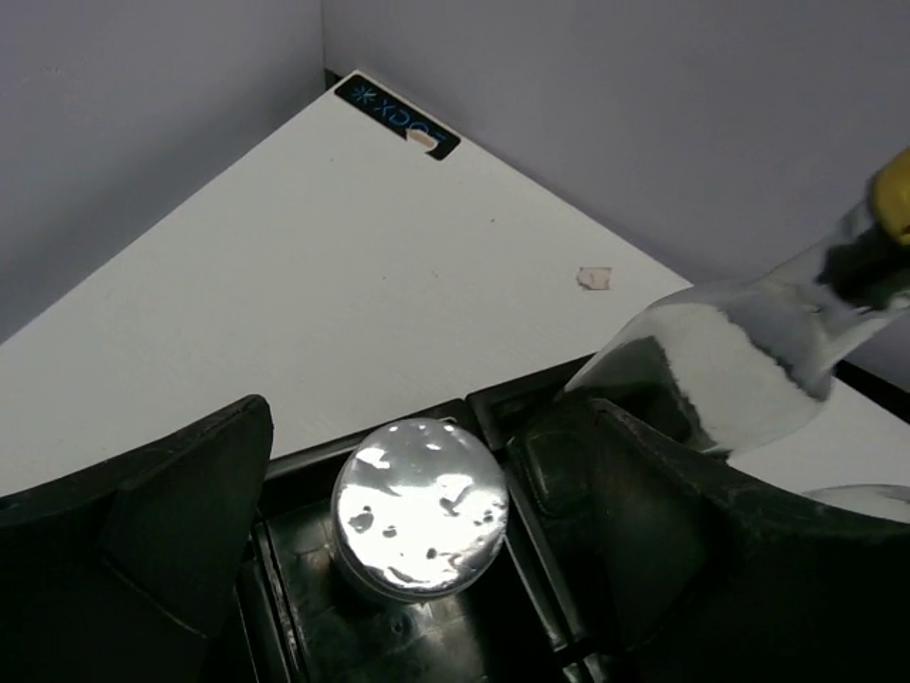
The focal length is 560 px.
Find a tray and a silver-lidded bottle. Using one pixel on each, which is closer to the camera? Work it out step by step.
Tray: at (491, 399), depth ≈ 27.9 cm
Silver-lidded bottle: at (418, 505), depth ≈ 17.9 cm
Compare the depths: 17.9 < 27.9
Closer: silver-lidded bottle
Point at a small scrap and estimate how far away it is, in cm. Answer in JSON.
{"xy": [593, 278], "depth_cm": 42.6}
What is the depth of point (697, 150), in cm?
38.5
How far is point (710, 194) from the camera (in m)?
0.40
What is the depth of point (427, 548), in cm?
17.4
